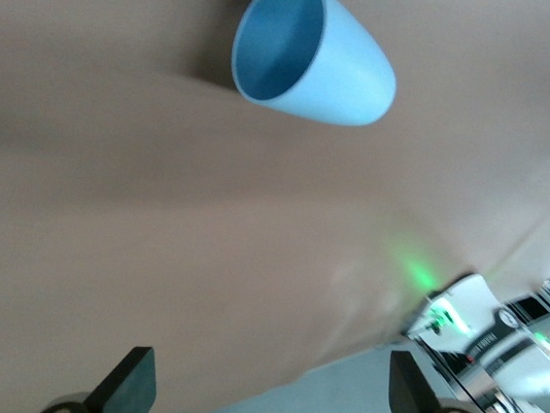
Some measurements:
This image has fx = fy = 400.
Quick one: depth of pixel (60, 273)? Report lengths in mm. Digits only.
343
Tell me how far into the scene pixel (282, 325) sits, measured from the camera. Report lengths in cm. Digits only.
59.6
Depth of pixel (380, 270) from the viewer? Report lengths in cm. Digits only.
61.6
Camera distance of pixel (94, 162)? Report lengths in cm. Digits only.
28.9
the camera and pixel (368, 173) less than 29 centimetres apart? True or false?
False
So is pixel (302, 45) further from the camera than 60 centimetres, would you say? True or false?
False
